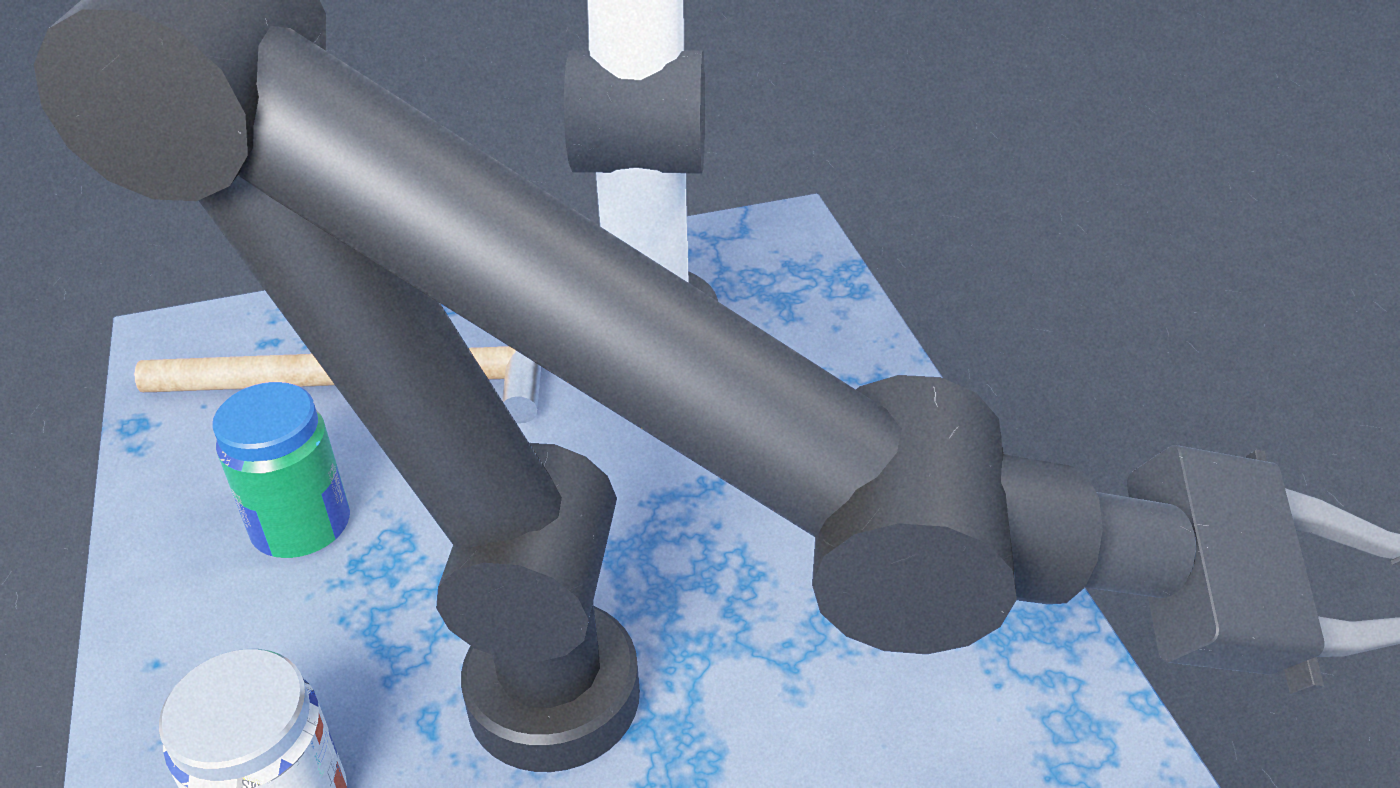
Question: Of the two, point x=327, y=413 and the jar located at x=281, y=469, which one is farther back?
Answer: point x=327, y=413

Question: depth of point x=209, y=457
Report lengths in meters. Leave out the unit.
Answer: 0.898

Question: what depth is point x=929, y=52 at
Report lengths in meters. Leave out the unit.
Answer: 2.891

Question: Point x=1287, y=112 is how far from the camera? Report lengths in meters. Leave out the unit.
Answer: 2.652

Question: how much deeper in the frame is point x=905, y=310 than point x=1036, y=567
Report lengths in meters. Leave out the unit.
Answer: 1.661

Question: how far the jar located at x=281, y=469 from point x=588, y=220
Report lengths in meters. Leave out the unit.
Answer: 0.370

